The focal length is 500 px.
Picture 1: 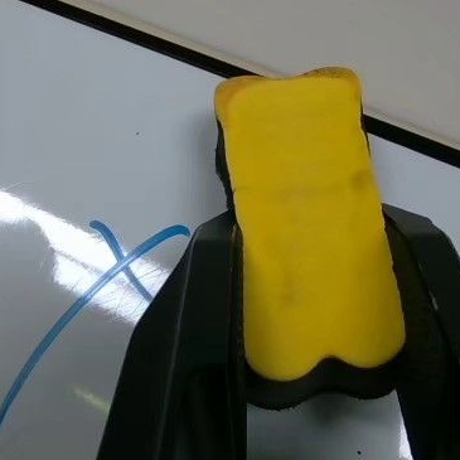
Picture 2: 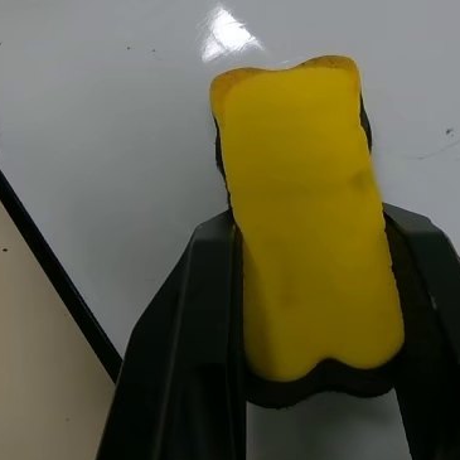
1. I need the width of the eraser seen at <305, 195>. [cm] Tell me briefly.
2.5 cm or so.
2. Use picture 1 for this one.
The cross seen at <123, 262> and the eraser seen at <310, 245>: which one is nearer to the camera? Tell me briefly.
The eraser is closest.
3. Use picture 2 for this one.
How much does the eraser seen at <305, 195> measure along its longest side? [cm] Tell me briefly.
around 6.1 cm
